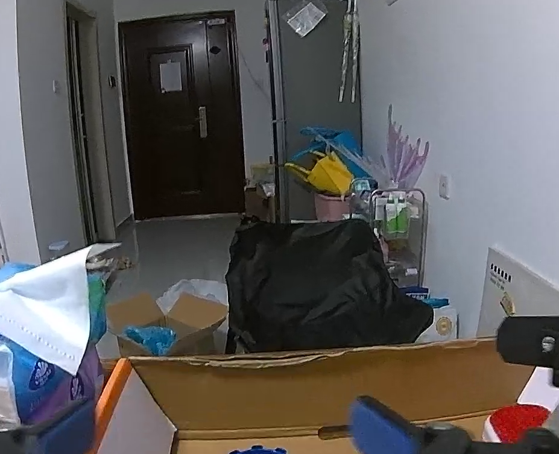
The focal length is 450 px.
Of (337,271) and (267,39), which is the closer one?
(337,271)

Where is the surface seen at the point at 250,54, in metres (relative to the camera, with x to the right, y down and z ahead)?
(-0.246, -1.703, 4.214)

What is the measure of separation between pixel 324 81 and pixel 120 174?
2333 mm

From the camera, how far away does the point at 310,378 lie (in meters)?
0.288

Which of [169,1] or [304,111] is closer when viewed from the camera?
[304,111]

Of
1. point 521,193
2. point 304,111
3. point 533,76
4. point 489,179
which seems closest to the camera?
point 533,76

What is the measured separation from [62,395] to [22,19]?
2.603 m

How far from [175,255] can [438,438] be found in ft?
10.726

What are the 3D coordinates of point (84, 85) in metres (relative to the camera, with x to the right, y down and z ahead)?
(-1.589, -1.239, 3.431)

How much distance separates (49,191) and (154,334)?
150.2 cm

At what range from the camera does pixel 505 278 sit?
1213mm

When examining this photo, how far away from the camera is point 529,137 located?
1089 millimetres

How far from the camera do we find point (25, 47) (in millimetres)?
2135

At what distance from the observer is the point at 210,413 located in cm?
28.8

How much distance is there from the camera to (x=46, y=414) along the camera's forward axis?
0.230 m

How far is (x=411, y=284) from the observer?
1.893 meters

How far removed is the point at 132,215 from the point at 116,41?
71.38 inches

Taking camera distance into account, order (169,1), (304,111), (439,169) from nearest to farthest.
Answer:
1. (439,169)
2. (304,111)
3. (169,1)

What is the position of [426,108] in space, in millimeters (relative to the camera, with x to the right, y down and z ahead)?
(620, -505, 1785)

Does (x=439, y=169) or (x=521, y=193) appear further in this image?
(x=439, y=169)

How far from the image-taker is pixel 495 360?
0.977ft

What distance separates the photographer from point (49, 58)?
2.533 m

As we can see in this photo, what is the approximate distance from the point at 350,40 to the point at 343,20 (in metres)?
0.137
